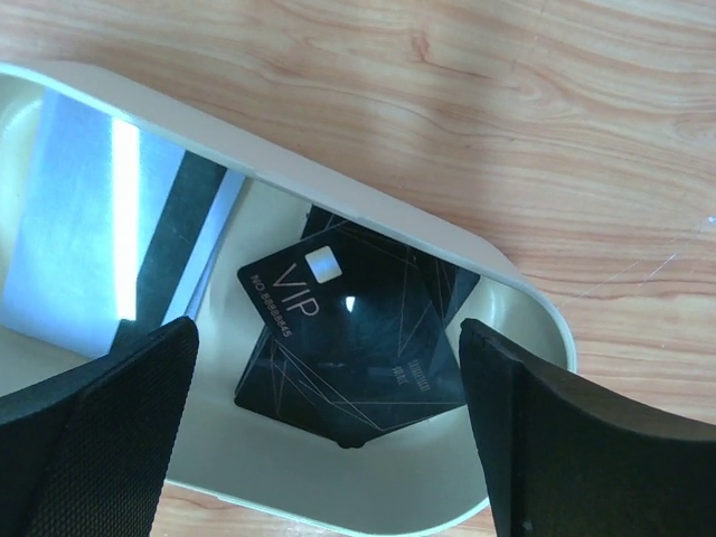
Q: Determine whether pixel column 406, row 300 is positioned at a distance of less than 30 centimetres from the camera. Write 1 for yes and 0 for no.
A: 1
Q: Pixel column 76, row 195 is how far from the camera? (Unit: centimetres)
A: 13.7
Q: Any idea how far pixel column 476, row 234 is from pixel column 180, row 327? (Unit: centimetres)
A: 9.9
Q: Does the gap between the lens and pixel column 278, row 423 exceed 45 centimetres? Write 1 for yes and 0 for no.
A: 0
